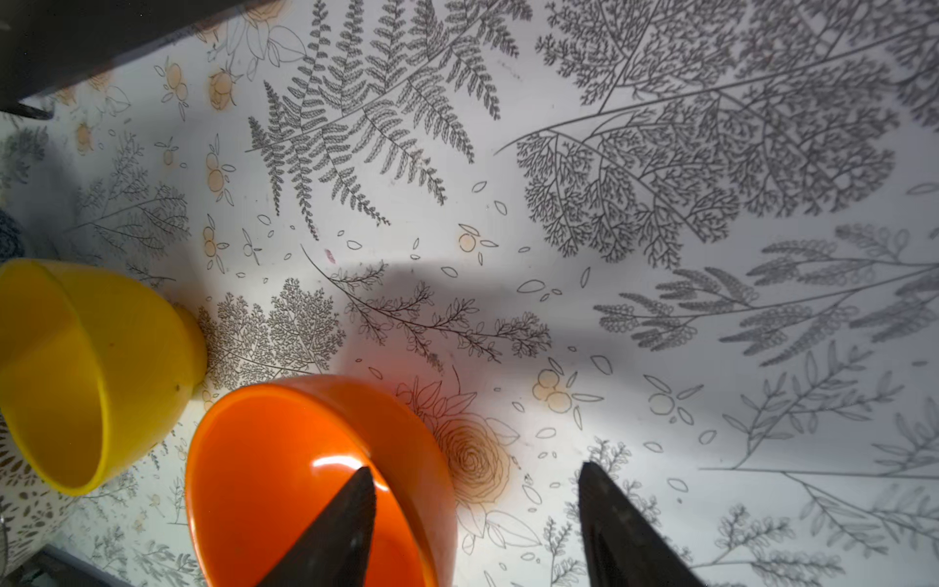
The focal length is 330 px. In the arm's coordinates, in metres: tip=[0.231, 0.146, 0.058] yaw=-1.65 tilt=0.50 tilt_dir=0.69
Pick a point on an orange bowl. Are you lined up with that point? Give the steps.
Orange bowl: pixel (281, 471)
Spot straight below the gripper: (517, 409)
Offset right in the image ≈ -0.097 m
Offset up in the image ≈ -0.028 m
Image right, in the arm's axes = (cos(yaw), sin(yaw)) = (cos(-1.65), sin(-1.65)) = (-0.079, -0.997)
Image up, in the arm's axes = (-sin(yaw), cos(yaw)) = (0.997, -0.079)
Move = offset right · image right + offset up · image up = -0.097 · (-0.079, -0.997) + (-0.028) · (0.997, -0.079) = (-0.020, 0.099) m
Target = tip + move = (0.231, 0.146) + (-0.020, 0.099) = (0.211, 0.245) m
Length of the move = √((-0.020)² + 0.099²) = 0.101 m
Lined up (within 0.02 m)? 0.101 ≥ 0.02, so no
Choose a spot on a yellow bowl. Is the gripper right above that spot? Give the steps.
Yellow bowl: pixel (102, 353)
Spot straight below the gripper: (517, 409)
Offset right in the image ≈ -0.171 m
Offset up in the image ≈ 0.022 m
Image right, in the arm's axes = (cos(yaw), sin(yaw)) = (cos(-1.65), sin(-1.65)) = (-0.079, -0.997)
Image up, in the arm's axes = (-sin(yaw), cos(yaw)) = (0.997, -0.079)
Move = offset right · image right + offset up · image up = -0.171 · (-0.079, -0.997) + 0.022 · (0.997, -0.079) = (0.035, 0.169) m
Target = tip + move = (0.231, 0.146) + (0.035, 0.169) = (0.266, 0.315) m
Length of the move = √(0.035² + 0.169²) = 0.173 m
Lined up (within 0.02 m)? 0.173 ≥ 0.02, so no
